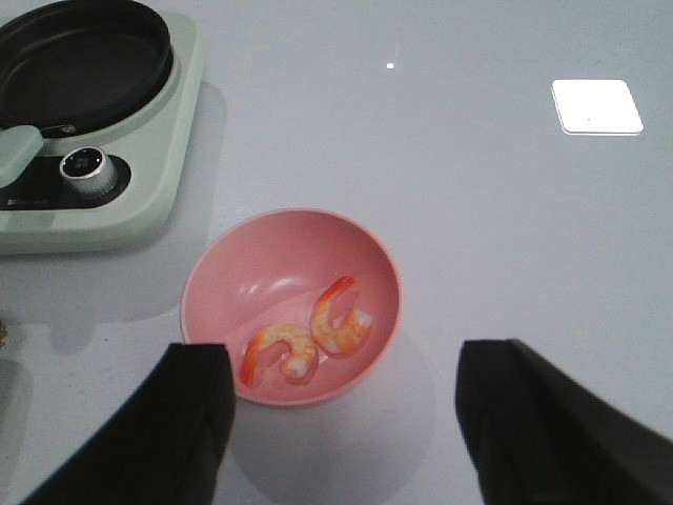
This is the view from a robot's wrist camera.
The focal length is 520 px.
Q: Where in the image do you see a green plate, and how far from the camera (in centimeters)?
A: not found
Q: In this photo, does the pink bowl lie less than 60 cm from the point the shot was taken from?
A: yes
